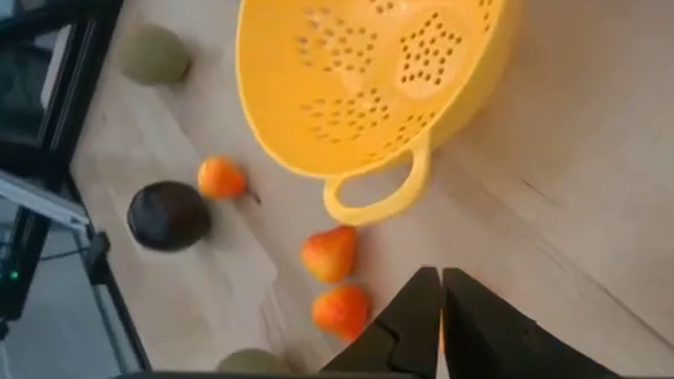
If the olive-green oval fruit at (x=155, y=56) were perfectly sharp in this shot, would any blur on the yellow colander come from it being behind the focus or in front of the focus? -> In front of the focus
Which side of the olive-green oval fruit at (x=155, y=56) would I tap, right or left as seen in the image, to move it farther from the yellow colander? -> Right
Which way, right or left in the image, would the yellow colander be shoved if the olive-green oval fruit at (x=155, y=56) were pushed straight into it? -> Right
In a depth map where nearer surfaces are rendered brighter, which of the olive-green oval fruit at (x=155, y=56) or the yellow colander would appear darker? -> The olive-green oval fruit
